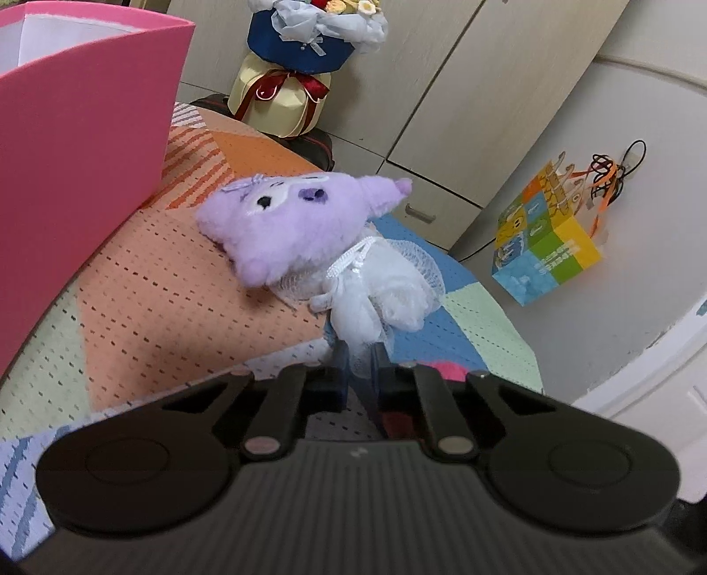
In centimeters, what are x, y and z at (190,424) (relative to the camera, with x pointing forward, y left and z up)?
(6.1, 3.7, -3.4)

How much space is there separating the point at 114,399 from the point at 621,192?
77.3cm

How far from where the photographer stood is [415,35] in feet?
2.046

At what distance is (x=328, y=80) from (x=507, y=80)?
472 mm

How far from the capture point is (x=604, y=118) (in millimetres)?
582

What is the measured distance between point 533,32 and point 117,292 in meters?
0.950

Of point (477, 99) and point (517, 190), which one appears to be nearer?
point (477, 99)

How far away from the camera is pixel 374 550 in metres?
0.035

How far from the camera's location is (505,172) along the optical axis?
2.863 ft

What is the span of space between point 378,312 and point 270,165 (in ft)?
0.657

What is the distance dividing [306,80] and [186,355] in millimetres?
558

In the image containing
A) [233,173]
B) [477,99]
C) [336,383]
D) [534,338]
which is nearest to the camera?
[336,383]

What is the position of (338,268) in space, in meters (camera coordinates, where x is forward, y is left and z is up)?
(0.161, 0.009, 0.002)

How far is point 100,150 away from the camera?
10.5 cm

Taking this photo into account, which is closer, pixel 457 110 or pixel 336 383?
pixel 336 383

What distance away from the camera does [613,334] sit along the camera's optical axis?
426mm

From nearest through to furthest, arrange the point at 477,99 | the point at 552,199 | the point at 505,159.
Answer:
1. the point at 552,199
2. the point at 477,99
3. the point at 505,159

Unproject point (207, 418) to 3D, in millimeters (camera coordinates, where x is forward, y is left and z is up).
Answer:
(65, 35, -34)

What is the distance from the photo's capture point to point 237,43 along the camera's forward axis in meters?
0.621

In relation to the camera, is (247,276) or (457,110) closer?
(247,276)

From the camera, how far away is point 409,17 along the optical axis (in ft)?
1.944

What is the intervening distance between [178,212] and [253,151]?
0.132m

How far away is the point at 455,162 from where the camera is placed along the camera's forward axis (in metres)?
0.859
